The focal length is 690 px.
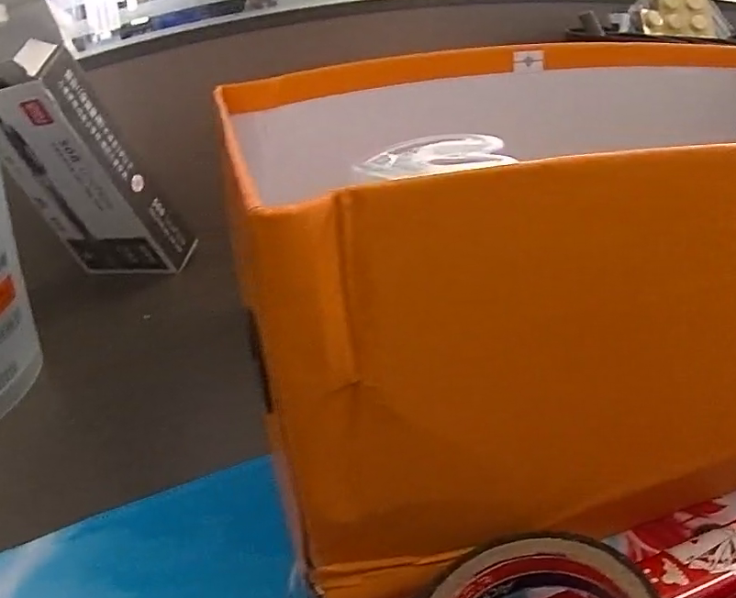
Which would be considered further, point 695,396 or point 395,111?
point 395,111

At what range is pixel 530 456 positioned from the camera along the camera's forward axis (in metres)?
0.140

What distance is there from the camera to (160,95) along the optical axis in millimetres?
395

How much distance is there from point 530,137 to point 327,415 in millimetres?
236

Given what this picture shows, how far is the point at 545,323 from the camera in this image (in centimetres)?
12.8

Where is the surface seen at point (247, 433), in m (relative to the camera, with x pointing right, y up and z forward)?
(-0.042, -0.046, 0.233)

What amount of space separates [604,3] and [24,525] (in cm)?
46.8

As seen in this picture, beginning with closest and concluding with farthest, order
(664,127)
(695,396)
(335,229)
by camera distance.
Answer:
(335,229)
(695,396)
(664,127)

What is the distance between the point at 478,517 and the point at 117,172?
26.4 centimetres

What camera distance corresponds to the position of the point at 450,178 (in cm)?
11.4

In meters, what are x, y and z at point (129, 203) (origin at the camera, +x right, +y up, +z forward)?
(-0.123, 0.053, 0.339)

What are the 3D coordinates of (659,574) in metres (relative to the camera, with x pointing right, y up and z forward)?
(0.070, -0.065, 0.144)

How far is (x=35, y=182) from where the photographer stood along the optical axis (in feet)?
1.116

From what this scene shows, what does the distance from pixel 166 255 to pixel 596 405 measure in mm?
285

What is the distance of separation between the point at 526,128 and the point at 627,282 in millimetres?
209

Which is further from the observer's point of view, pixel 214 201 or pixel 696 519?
pixel 214 201

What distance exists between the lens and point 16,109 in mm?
290

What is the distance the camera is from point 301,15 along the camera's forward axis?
15.79 inches

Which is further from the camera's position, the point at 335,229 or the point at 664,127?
the point at 664,127

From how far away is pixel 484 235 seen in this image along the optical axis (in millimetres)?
119

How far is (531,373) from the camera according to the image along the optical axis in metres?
0.131

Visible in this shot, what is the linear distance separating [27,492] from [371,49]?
32.4cm

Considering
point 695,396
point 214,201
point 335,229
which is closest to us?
point 335,229
